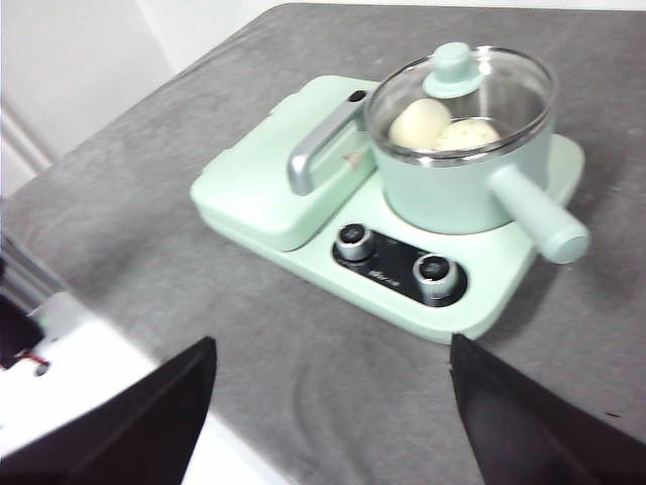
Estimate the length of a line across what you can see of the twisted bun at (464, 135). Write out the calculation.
Actual size: about 5.1 cm
Edge pixels: (437, 139), (495, 131)
Size in the image = sqrt((495 - 437)^2 + (139 - 131)^2) = 59 px
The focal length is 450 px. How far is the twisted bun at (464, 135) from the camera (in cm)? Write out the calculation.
Distance from the camera = focal length * actual size / size in the image = 450 * 5.1 / 59 = 38.9 cm
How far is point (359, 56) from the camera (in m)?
0.806
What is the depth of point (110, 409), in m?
0.085
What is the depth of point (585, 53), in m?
0.632
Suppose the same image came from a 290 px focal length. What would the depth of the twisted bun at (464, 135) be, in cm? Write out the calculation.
Distance from the camera = focal length * actual size / size in the image = 290 * 5.1 / 59 = 25.1 cm
